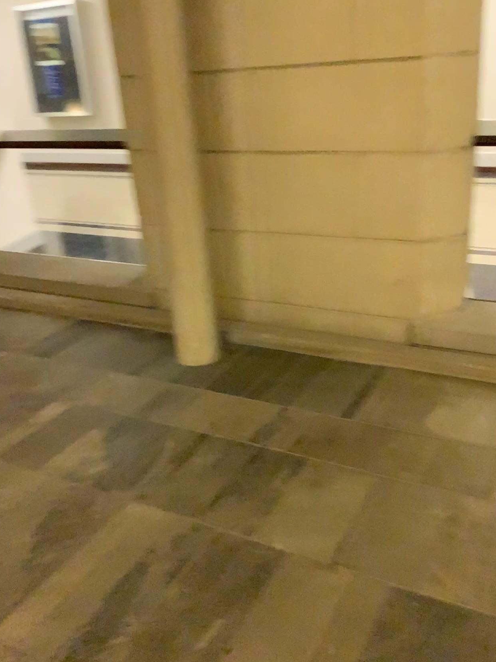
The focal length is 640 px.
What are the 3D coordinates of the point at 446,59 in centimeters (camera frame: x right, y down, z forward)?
(83, -113, 262)

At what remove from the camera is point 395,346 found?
10.1 feet

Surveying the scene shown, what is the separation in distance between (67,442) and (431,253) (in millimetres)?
1819

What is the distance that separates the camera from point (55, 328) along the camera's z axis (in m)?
3.71

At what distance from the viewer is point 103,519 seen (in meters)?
2.11

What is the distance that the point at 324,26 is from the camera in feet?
9.10

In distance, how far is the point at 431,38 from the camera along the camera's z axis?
2.60 meters

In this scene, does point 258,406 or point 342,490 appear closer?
point 342,490

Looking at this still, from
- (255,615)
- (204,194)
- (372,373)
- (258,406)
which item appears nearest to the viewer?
(255,615)

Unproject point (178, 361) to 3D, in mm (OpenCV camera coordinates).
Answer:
(-344, 150, 3135)

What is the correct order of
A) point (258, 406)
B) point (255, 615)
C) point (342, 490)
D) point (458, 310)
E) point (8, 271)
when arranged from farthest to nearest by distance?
point (8, 271)
point (458, 310)
point (258, 406)
point (342, 490)
point (255, 615)

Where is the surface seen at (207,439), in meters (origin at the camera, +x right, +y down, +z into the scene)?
(-0.16, 0.43, 2.52)

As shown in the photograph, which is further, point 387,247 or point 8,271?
point 8,271

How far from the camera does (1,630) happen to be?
1.73 m

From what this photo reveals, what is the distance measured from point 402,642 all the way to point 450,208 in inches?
75.3

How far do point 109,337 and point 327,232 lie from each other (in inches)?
52.3

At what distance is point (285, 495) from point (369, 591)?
486mm

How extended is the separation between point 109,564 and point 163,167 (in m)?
1.71

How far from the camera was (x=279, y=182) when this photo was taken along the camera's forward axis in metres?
3.20

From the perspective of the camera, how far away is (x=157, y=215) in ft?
12.0

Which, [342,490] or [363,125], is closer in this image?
[342,490]

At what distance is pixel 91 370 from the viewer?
3.16 meters

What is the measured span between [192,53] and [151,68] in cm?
60
